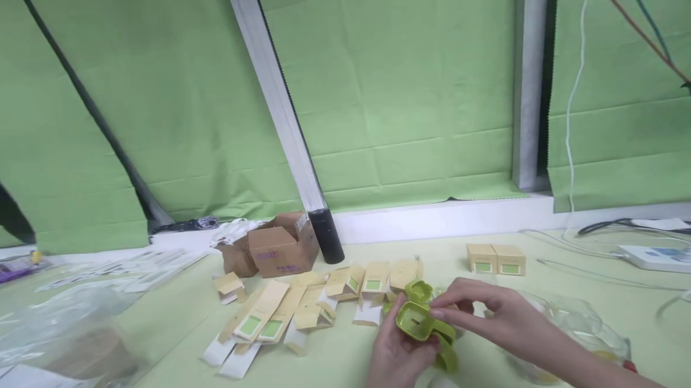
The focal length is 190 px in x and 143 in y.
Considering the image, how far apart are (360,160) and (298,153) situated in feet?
0.739

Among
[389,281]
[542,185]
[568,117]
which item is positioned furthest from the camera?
[542,185]

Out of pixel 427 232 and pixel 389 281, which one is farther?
pixel 427 232

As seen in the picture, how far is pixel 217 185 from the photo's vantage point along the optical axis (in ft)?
2.787

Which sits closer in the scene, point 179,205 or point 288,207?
point 288,207

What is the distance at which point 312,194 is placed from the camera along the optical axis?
0.731 meters

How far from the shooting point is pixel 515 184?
62.1 cm

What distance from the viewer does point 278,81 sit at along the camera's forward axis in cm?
61.1

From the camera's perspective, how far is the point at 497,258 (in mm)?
403

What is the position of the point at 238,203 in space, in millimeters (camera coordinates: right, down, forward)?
(-483, 58, 878)

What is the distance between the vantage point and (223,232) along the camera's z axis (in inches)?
25.12

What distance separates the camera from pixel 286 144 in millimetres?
677

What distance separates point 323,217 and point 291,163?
0.328 meters

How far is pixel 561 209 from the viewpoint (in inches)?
21.25

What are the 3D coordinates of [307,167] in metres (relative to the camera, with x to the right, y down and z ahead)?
(-0.138, -0.129, 0.697)

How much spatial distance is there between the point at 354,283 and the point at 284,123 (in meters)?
0.676

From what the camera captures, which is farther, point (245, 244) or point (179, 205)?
point (179, 205)

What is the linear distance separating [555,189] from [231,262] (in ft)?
3.432

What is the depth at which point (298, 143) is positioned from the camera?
0.665 meters

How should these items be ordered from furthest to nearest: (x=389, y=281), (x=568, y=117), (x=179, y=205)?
(x=179, y=205)
(x=568, y=117)
(x=389, y=281)

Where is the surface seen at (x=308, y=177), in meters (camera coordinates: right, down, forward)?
(-0.136, -0.085, 0.705)

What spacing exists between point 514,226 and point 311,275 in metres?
0.690

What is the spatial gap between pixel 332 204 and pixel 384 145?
0.364 metres
